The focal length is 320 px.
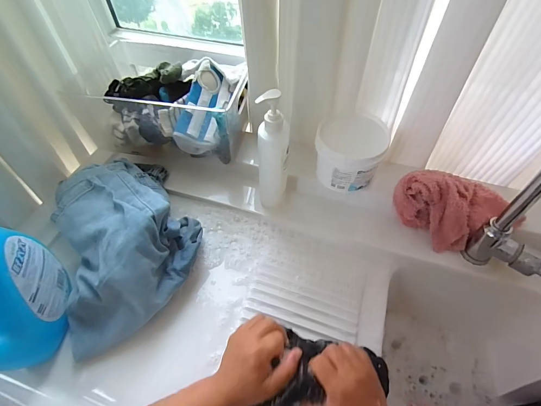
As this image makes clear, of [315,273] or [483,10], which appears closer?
[483,10]

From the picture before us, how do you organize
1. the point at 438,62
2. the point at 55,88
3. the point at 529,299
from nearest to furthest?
the point at 438,62 → the point at 529,299 → the point at 55,88

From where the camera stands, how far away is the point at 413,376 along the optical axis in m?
0.60

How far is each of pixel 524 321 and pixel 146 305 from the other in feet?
2.10

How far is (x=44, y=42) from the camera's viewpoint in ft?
1.81

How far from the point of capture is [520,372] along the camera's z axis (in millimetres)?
559

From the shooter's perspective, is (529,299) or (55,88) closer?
(529,299)

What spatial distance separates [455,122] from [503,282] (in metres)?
0.31

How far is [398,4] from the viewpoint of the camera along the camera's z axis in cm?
42.4

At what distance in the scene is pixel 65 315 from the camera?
49.1cm

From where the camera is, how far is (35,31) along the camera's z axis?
52.8 cm

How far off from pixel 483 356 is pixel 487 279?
151 millimetres

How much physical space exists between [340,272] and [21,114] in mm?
653

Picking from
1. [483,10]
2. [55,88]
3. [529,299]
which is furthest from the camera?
[55,88]

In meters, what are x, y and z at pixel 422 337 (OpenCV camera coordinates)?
(0.310, 0.274, 0.641)

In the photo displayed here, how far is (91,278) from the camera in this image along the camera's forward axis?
477mm

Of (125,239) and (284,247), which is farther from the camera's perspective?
(284,247)

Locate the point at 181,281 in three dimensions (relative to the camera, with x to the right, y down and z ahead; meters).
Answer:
(-0.145, 0.128, 0.511)

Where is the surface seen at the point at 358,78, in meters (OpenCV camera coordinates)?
(0.150, -0.213, 0.541)

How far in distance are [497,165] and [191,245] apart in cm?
58.1

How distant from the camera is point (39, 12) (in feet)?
1.78

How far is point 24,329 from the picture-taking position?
1.434ft

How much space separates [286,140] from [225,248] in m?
0.23
